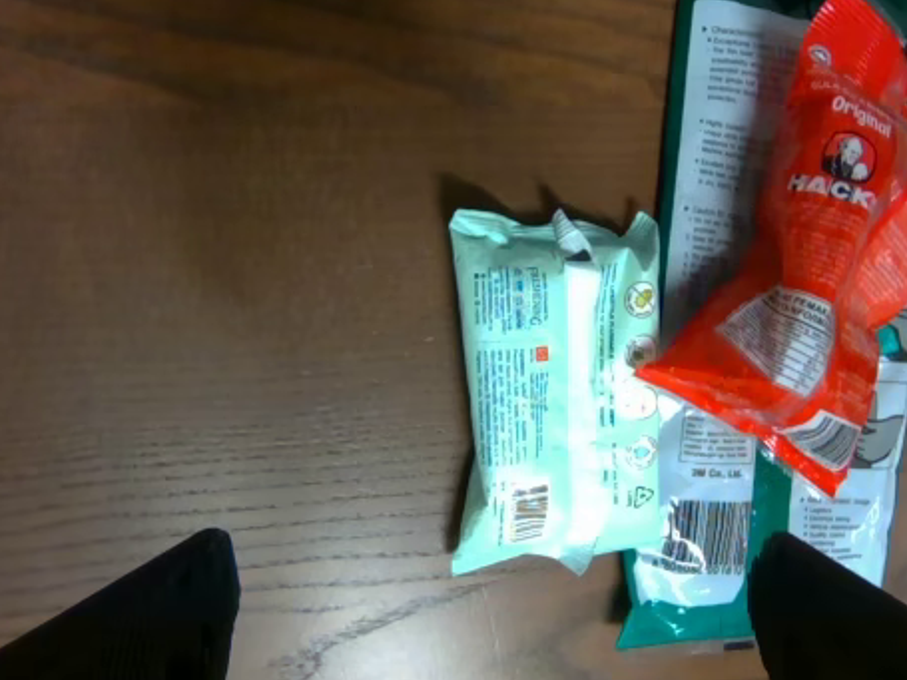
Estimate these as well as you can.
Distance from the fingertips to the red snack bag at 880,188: 19.3 centimetres.
